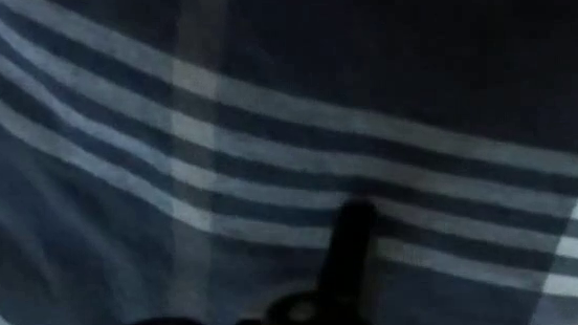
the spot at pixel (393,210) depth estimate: 0.159 m
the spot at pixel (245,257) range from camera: 0.173 m
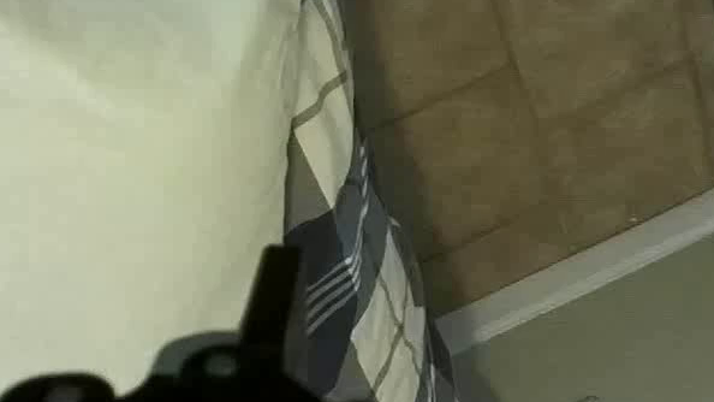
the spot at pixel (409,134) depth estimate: 1.485 m
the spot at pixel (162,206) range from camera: 0.551 m
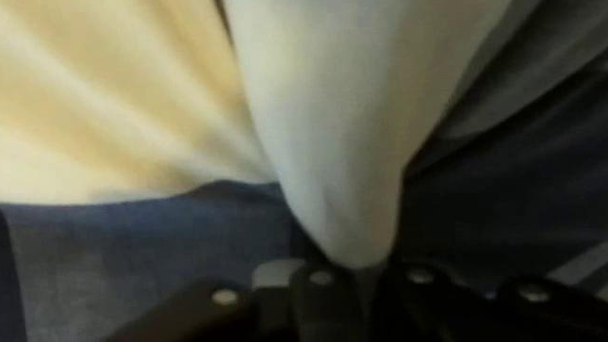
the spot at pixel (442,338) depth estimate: 0.107 m
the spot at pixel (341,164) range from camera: 0.117 m
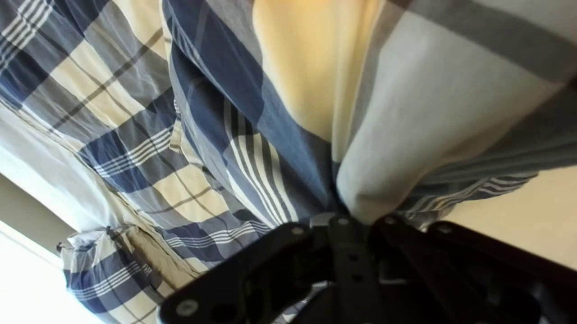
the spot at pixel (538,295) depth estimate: 0.094 m
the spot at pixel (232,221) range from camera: 0.819 m
